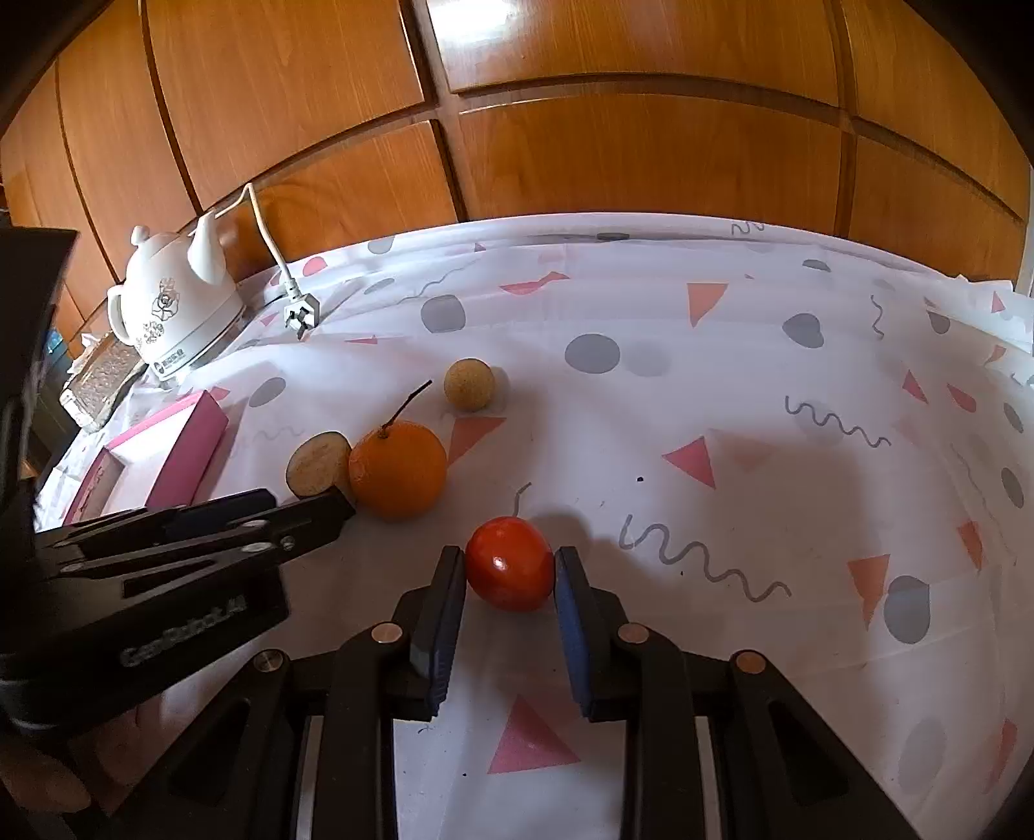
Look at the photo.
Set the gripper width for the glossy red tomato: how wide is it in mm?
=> 26
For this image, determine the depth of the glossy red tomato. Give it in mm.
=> 111
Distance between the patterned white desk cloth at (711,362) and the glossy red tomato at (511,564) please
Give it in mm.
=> 157
